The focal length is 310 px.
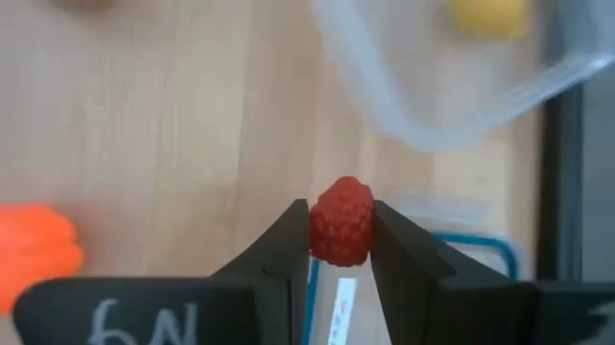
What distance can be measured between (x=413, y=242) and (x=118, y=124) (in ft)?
0.577

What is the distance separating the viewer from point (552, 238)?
0.801 feet

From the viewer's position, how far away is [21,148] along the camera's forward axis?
167mm

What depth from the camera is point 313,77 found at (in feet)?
0.684

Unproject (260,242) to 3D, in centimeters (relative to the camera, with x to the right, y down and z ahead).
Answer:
(-1.1, 1.7, 7.6)

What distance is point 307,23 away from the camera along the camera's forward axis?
0.682 ft

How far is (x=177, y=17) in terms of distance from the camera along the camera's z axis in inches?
7.38

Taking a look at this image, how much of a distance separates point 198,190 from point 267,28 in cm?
11.3

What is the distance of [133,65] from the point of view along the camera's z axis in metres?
0.181

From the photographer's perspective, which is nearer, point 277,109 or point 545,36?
point 277,109

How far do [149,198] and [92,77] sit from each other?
7.6cm

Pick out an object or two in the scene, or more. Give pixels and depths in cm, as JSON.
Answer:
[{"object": "red raspberry", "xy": [341, 220], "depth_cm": 9.7}]

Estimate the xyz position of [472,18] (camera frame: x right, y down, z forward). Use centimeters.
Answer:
(11.6, -10.8, 21.6)

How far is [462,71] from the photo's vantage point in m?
0.238

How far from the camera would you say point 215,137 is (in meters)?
0.192

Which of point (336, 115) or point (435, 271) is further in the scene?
point (336, 115)

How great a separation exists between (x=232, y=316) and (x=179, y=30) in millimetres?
197

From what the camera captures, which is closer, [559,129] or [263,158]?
[263,158]
